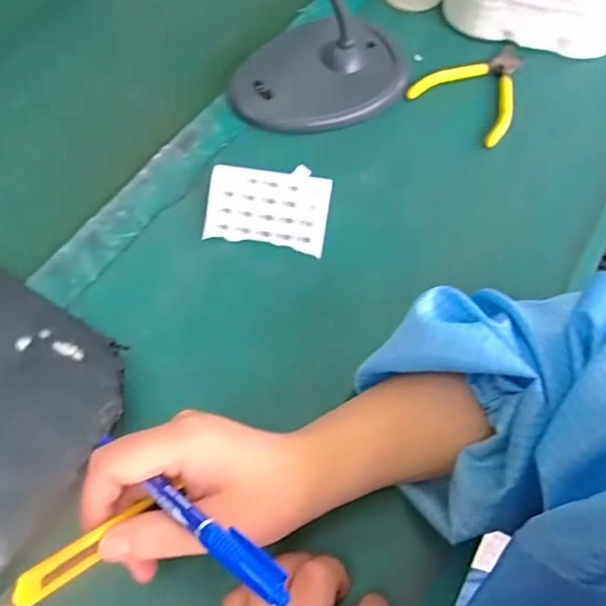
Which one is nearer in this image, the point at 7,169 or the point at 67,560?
the point at 67,560

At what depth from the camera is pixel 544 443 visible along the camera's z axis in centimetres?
25.9

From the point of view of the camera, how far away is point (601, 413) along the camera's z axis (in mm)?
243

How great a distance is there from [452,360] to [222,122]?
0.989 ft

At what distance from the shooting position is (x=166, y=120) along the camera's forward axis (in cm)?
51.1

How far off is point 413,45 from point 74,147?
0.332 m

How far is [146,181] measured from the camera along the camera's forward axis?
440 millimetres

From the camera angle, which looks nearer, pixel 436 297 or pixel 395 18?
pixel 436 297

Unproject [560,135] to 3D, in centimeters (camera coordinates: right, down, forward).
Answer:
(22.9, -14.8, 49.1)

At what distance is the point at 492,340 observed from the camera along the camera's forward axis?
29.1 centimetres

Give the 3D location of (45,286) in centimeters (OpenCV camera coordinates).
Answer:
(-18.0, -1.2, 38.7)

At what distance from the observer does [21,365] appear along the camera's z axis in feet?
1.147

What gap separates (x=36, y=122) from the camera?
1.599 ft

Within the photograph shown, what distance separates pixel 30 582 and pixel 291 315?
218 mm

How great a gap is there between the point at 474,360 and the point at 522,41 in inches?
15.79

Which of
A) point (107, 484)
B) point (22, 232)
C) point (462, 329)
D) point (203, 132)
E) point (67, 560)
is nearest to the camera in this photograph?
point (67, 560)

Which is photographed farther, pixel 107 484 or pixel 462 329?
pixel 462 329

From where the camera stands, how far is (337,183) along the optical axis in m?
0.449

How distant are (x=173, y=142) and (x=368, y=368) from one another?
10.30 inches

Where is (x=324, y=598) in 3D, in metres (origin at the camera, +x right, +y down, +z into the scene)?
(0.010, 0.142, 0.265)

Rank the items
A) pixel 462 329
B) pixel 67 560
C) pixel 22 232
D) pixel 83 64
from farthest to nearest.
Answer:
pixel 83 64 → pixel 22 232 → pixel 462 329 → pixel 67 560

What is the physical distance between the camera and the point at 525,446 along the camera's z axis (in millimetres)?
265

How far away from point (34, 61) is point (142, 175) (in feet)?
0.640
